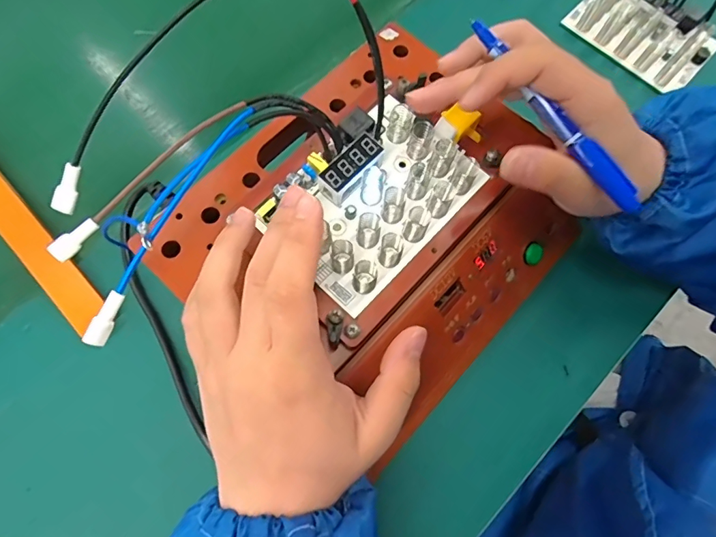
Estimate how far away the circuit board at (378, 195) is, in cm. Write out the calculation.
Edge pixels: (455, 143), (319, 286)
Real span across the line of sight ≈ 11.9 cm
Span in pixels = √((455 - 319)² + (286 - 143)²) = 197 px
Focal length ≈ 450 px
Distance = focal length · real span / span in pixels = 450 · 11.9 / 197 = 27.2 cm
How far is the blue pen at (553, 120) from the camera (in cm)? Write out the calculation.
Edge pixels: (470, 24), (638, 210)
Real span across the line of sight ≈ 13.4 cm
Span in pixels = √((638 - 470)² + (210 - 24)²) = 251 px
Distance = focal length · real span / span in pixels = 450 · 13.4 / 251 = 24.0 cm
